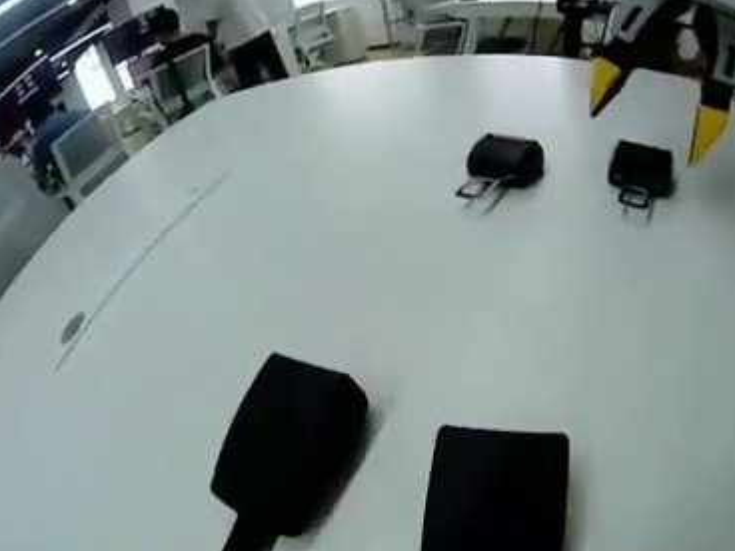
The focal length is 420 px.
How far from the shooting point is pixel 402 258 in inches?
10.09

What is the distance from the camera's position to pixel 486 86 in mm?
471

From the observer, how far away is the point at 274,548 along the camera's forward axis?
0.484 ft

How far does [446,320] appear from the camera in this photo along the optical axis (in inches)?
8.28

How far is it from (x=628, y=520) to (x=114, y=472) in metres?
0.270

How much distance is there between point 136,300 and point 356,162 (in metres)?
0.225

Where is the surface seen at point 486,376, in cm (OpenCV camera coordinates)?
(5.3, 4.4, 17.9)

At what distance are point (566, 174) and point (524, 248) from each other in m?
0.096

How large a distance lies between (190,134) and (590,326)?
29.47 inches

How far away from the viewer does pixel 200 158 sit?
1.834 feet

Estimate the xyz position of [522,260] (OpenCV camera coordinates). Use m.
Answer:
(0.086, -0.010, 0.228)

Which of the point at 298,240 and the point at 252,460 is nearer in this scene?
the point at 252,460

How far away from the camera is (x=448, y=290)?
22.6cm

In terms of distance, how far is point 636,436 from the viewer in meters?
0.136

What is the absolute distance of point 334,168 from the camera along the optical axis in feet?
1.249

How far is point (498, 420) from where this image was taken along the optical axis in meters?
0.162

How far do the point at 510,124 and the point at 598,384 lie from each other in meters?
0.287

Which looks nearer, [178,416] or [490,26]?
[178,416]

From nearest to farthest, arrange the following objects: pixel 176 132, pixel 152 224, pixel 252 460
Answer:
pixel 252 460
pixel 152 224
pixel 176 132

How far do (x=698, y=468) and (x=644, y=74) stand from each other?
55.8 cm

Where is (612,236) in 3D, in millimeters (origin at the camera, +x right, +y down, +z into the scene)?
(143, -30, 224)

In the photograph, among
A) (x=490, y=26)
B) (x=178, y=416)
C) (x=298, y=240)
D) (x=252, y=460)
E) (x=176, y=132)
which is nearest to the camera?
(x=252, y=460)
